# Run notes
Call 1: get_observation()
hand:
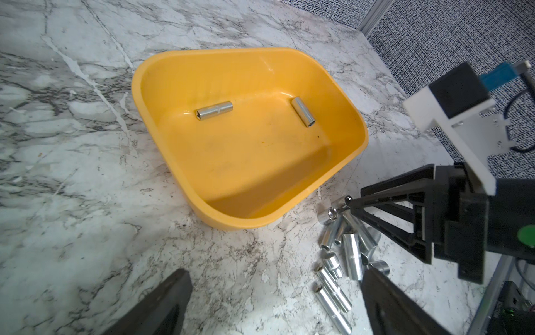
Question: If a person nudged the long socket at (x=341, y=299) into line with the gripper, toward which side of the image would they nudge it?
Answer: left

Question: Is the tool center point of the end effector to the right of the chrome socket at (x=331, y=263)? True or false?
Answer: false

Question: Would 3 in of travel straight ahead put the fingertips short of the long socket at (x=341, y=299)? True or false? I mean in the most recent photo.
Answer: false

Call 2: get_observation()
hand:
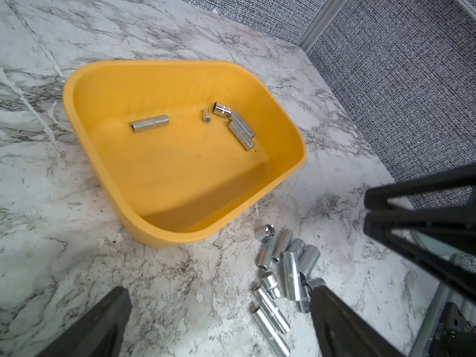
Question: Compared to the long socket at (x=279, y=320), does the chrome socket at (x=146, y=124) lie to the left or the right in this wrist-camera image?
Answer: left

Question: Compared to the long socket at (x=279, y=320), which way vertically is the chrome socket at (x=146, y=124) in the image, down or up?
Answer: up

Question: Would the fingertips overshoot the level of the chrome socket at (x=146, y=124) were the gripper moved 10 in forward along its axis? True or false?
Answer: true

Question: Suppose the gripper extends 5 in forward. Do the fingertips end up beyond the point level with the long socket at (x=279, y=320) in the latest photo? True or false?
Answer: true

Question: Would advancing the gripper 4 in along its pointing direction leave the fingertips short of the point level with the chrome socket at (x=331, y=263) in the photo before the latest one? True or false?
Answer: false

